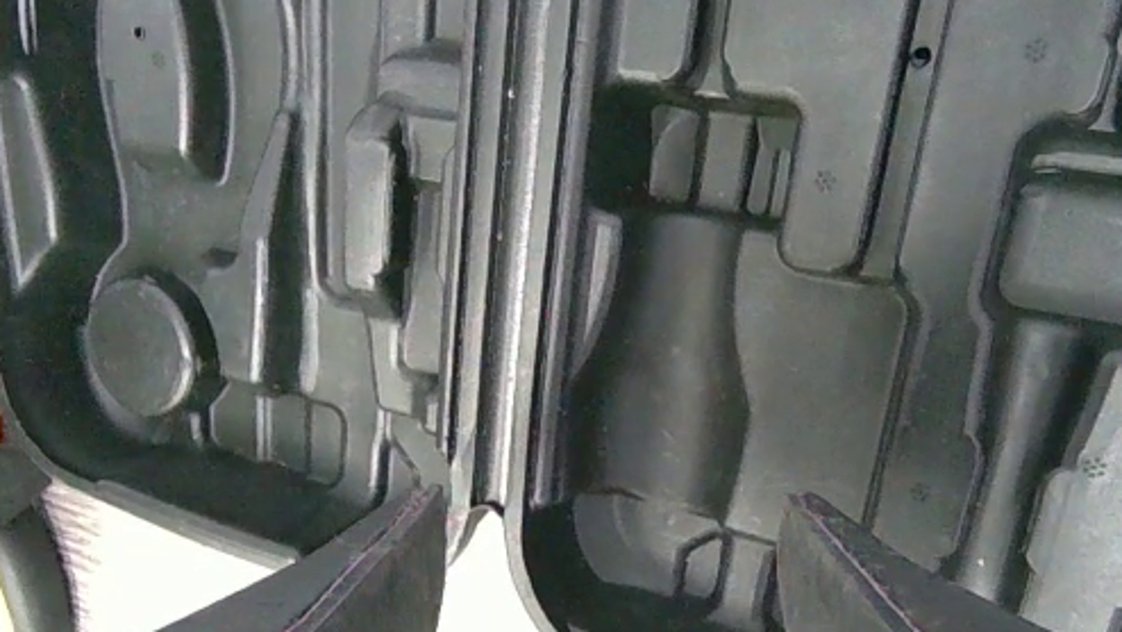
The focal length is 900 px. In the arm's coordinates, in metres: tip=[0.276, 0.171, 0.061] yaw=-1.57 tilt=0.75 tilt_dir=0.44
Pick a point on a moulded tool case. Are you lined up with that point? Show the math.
Moulded tool case: pixel (625, 198)
Where the gripper would land if lowered straight down: (674, 456)
Offset right in the image ≈ -0.009 m
Offset up in the image ≈ 0.051 m
Image right, in the arm's axes = (cos(yaw), sin(yaw)) = (cos(-1.57), sin(-1.57)) = (0.001, -1.000)
Image up, in the arm's axes = (-sin(yaw), cos(yaw)) = (1.000, 0.001)
Move = offset right × image right + offset up × image up = -0.009 × (0.001, -1.000) + 0.051 × (1.000, 0.001) = (0.051, 0.009) m
Goal = tip + move = (0.276, 0.171) + (0.051, 0.009) = (0.327, 0.180) m
Length of the move = √(0.051² + 0.009²) = 0.052 m
Lined up (within 0.02 m)? 0.052 ≥ 0.02, so no
